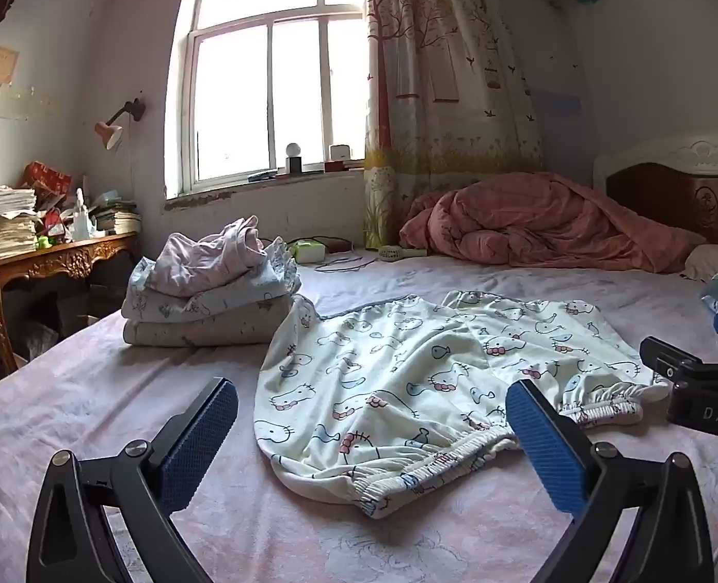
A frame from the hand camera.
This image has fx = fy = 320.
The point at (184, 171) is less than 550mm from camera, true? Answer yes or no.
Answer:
no
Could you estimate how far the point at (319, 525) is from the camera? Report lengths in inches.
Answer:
I'd estimate 6in.
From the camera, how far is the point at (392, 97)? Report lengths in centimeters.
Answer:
Depth: 109cm.
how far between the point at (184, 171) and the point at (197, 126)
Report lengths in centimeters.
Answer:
approx 25cm
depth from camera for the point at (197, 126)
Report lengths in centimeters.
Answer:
About 134cm.
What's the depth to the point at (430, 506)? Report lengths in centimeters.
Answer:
Somewhere near 15cm.
